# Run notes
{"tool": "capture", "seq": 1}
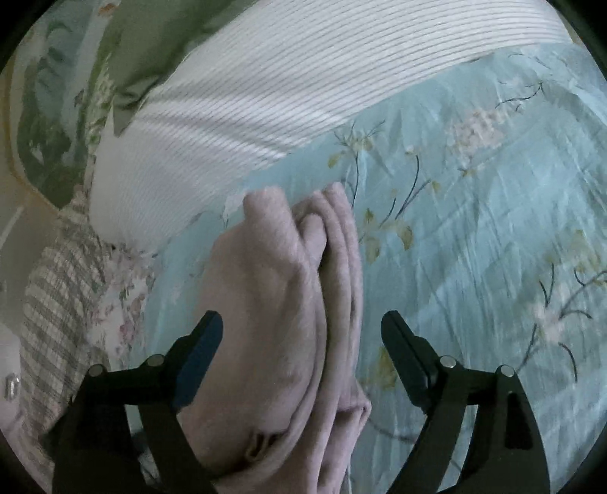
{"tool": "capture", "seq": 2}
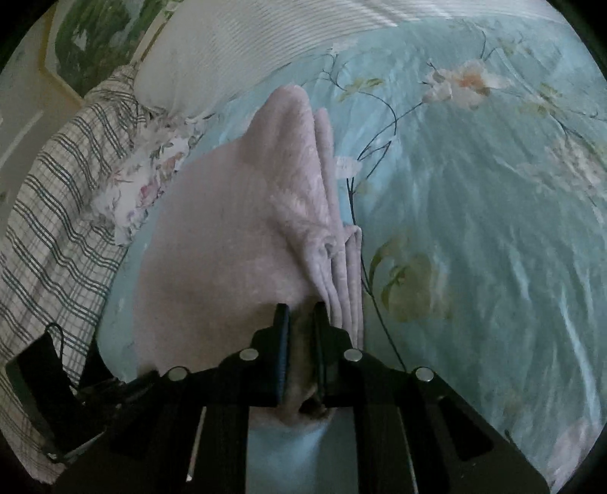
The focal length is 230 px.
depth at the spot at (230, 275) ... 5.2 inches
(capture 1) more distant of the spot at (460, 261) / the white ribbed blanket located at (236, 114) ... The white ribbed blanket located at (236, 114)
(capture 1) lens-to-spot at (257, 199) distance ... 6.9 inches
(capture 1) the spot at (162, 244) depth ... 24.6 inches
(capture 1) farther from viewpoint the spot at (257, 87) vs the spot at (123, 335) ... The spot at (123, 335)
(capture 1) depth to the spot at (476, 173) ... 5.6 inches
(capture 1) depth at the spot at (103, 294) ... 23.5 inches
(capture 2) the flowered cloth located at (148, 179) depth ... 20.5 inches
